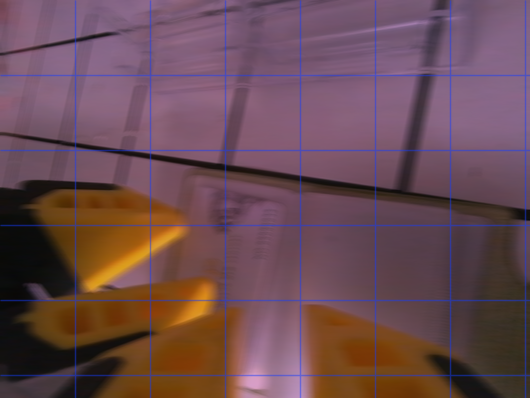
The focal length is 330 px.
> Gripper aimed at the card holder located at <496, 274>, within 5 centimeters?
no
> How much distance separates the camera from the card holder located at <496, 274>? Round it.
About 12 centimeters from the camera.
